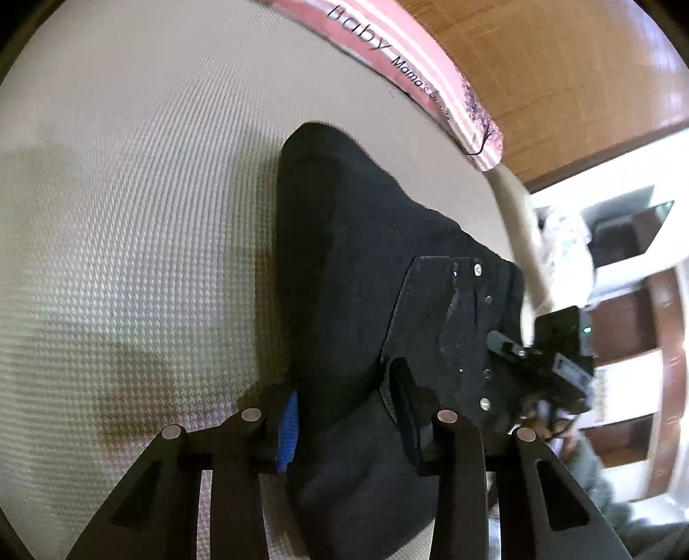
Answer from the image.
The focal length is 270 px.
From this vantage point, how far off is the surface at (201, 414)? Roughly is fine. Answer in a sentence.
Its depth is about 9 cm.
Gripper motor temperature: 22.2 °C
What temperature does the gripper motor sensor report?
22.2 °C
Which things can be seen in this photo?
A folded black garment, a pale textured surface, a pink item with lettering, black gripper jaws, a second black device and a brown wooden surface.
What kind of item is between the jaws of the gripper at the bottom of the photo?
A dark fabric garment
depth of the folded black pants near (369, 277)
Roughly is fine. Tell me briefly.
13 cm or so.
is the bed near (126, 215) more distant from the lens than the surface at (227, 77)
No
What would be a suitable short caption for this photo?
Gripper reaching for a folded black garment
